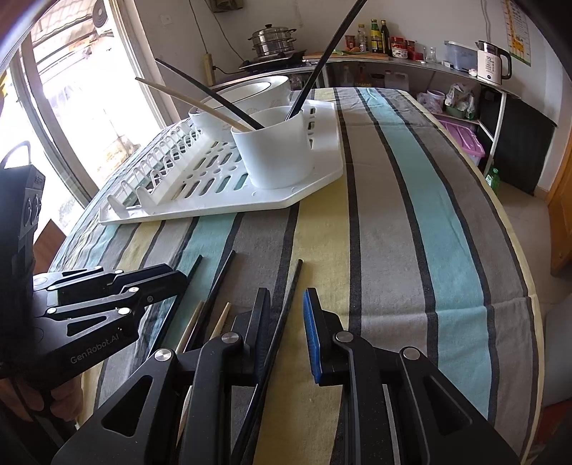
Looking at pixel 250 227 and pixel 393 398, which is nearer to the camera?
pixel 393 398

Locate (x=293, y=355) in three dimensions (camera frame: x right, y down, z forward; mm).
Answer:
(6, 69, 120)

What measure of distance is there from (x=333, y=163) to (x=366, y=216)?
0.203 ft

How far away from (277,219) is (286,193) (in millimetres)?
24

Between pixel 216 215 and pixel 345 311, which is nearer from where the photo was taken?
pixel 345 311

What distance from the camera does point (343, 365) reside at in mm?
67

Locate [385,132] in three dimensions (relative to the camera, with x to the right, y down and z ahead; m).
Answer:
(0.140, -0.149, 0.256)

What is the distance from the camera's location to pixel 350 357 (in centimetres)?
6.5

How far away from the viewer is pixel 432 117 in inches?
10.85

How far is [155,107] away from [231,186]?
3.957ft

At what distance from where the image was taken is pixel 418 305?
11.9 cm

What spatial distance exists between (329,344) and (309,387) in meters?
0.054

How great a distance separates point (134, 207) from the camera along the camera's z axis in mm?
254

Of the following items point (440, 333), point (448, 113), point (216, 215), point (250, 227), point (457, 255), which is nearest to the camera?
point (440, 333)

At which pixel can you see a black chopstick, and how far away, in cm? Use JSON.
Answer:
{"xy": [293, 287], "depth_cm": 14.9}

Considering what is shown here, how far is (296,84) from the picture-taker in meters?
1.008

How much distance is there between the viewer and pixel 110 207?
284mm

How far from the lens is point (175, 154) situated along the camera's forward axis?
35.7 cm
